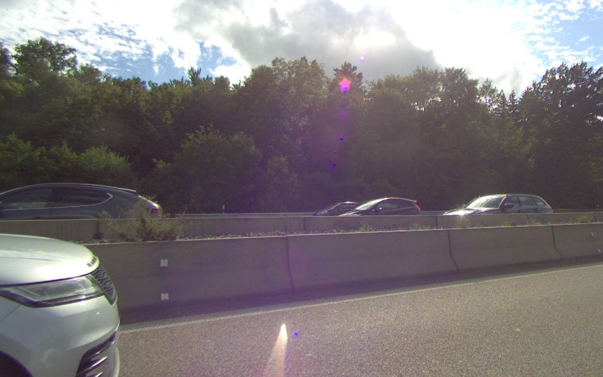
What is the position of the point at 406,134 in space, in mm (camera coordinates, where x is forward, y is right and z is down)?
(49481, 12895, -6375)

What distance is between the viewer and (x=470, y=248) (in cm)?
820

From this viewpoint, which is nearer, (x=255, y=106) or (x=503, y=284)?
(x=503, y=284)

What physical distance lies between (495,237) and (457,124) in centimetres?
5101

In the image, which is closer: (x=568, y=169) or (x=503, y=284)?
(x=503, y=284)

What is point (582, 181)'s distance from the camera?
7429 centimetres

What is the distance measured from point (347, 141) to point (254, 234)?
43.0m

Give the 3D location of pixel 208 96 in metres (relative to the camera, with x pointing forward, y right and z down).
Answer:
(45.41, -10.04, -9.67)

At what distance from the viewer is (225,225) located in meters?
7.20

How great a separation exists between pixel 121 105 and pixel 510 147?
196ft

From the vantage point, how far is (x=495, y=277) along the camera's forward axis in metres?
7.12

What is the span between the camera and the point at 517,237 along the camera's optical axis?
8.91 m

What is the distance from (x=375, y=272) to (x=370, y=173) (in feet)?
156

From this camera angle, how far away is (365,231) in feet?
23.1

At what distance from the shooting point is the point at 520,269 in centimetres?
782

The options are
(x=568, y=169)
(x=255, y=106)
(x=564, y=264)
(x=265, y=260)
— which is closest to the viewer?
(x=265, y=260)

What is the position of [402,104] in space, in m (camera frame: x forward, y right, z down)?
(51.97, 12.95, -10.32)

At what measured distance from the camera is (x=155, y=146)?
41.5 meters

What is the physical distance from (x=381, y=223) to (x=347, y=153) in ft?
128

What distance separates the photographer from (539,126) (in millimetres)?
63516

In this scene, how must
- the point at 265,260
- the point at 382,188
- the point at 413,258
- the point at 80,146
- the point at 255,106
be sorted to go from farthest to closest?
the point at 255,106, the point at 382,188, the point at 80,146, the point at 413,258, the point at 265,260

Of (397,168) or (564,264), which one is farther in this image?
(397,168)

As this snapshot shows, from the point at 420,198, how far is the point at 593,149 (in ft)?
121
